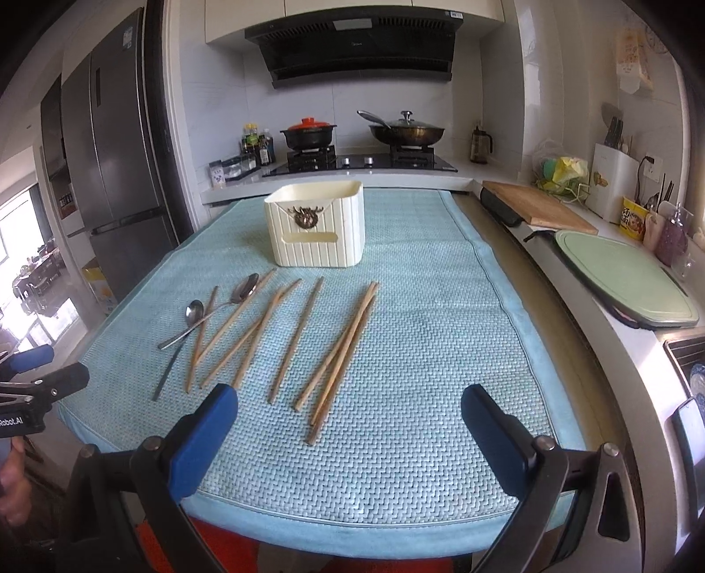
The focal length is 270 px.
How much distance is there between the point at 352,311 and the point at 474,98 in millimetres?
1402

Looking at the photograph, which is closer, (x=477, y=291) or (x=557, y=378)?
(x=557, y=378)

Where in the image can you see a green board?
(625, 277)

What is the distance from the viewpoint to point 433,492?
0.595 ft

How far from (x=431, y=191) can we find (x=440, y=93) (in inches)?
30.20

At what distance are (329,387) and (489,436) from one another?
0.684 feet

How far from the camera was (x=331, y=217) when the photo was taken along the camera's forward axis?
16.23 inches

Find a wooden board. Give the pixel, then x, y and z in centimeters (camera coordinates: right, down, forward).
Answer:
[535, 206], at (43.5, -22.9, 49.1)

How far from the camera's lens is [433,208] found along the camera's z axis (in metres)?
0.708

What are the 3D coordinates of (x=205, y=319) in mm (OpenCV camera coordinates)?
(-220, 22, 377)

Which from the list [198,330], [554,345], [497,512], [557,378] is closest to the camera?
[497,512]

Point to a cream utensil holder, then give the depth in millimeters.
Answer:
[317, 227], 427 millimeters

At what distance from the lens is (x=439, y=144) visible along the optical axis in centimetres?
119.1

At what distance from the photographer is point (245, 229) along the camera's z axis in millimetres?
673

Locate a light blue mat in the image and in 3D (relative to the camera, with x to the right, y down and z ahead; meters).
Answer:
(419, 375), at (0.078, 0.077, 0.285)

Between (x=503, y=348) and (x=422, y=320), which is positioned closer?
(x=503, y=348)

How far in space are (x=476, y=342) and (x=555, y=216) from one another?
416 millimetres

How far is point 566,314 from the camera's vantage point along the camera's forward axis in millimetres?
333

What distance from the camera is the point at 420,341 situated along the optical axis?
1.062 ft

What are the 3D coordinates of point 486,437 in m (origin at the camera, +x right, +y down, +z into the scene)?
(0.052, 0.049, 0.083)

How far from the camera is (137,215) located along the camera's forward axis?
3.078ft
